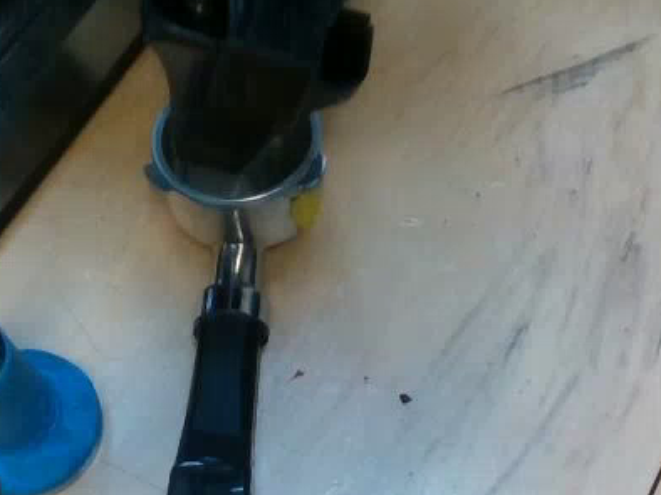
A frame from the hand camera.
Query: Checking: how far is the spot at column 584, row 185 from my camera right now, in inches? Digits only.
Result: 15.5
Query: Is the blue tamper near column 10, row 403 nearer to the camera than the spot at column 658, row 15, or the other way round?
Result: blue tamper near column 10, row 403
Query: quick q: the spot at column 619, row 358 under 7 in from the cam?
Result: No.
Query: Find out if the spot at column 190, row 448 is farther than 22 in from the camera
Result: No.
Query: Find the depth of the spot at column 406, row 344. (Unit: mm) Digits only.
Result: 365
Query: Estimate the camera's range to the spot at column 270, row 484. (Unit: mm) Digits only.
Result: 342
